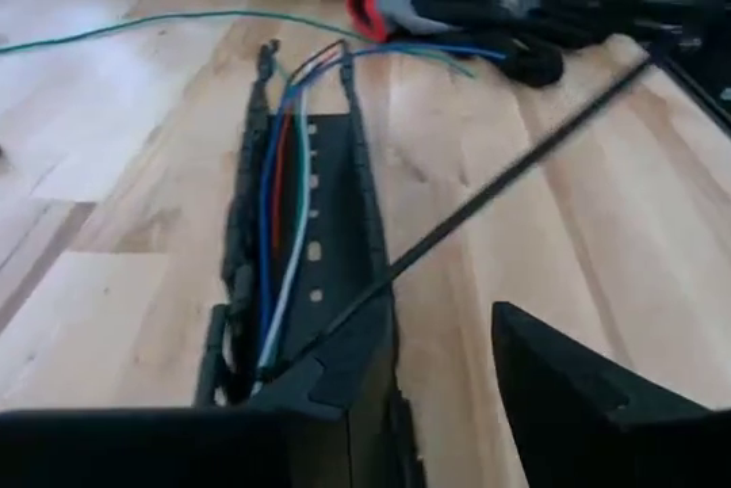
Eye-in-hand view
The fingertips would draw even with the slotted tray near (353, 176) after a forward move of 5 inches.
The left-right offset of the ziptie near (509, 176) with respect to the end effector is 2 inches to the right.
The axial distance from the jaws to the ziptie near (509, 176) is 5 inches.
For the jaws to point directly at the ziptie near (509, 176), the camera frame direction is up.
